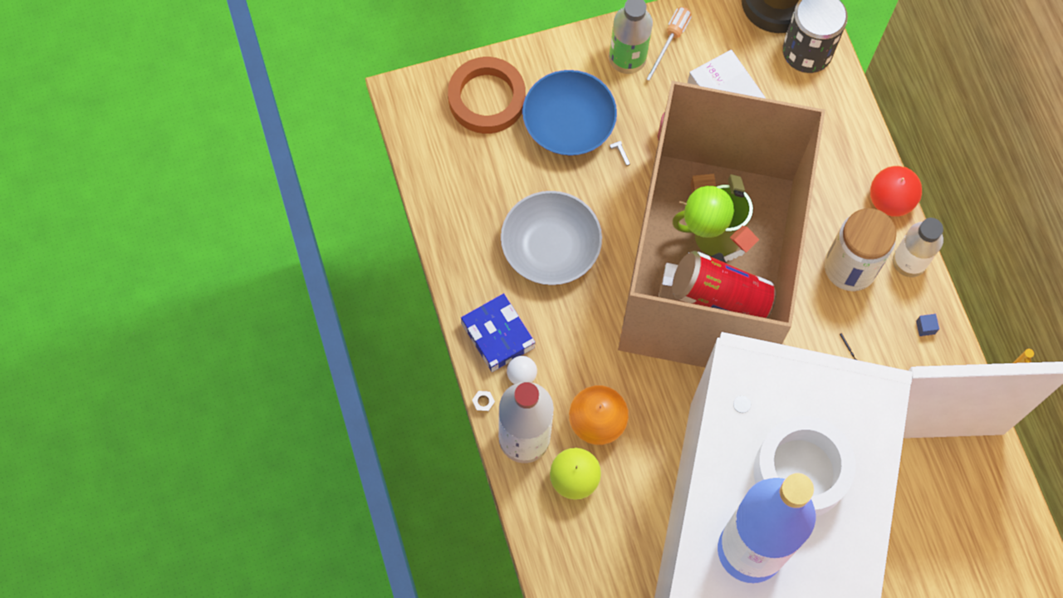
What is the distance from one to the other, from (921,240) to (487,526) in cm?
96.3

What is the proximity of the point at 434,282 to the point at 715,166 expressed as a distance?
430 mm

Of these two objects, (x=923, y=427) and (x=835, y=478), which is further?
(x=923, y=427)

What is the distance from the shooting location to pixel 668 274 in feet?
6.948

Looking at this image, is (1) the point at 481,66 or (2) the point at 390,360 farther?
(2) the point at 390,360

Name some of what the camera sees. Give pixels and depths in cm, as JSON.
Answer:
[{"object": "can", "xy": [722, 286], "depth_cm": 203.5}]

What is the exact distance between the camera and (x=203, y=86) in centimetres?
298.9

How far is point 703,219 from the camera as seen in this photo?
6.753 feet

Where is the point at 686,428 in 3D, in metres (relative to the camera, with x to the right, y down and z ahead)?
(0.206, 0.172, 2.127)

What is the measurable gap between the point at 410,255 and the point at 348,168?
0.208 meters

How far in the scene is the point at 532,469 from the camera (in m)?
2.106

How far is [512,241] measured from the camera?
2.199 meters

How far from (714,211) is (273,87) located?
3.980ft

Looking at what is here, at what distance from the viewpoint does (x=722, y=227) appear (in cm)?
206.7

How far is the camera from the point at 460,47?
3.027m

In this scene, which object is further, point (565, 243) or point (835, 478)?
point (565, 243)

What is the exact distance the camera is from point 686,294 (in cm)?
203.3

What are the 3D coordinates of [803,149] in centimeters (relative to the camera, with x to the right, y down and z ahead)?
(36.7, -20.1, 215.5)
